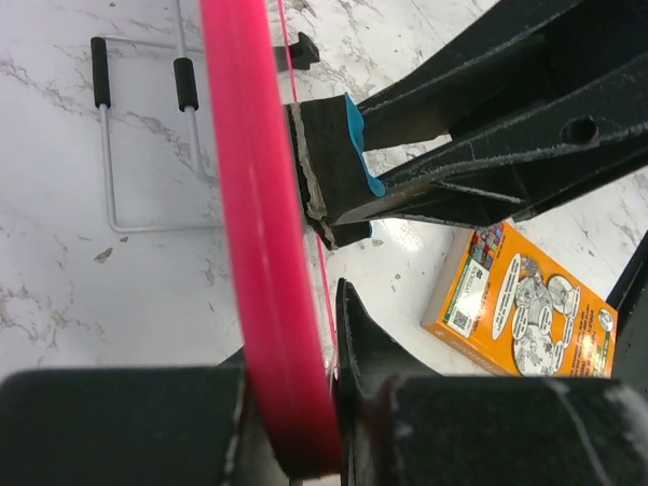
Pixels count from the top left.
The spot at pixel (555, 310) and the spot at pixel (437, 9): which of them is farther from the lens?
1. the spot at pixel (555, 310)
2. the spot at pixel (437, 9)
2
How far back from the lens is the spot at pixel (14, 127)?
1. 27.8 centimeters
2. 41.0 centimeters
1
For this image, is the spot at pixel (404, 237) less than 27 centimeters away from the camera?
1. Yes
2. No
2
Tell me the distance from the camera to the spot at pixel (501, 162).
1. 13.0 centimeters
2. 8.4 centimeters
1
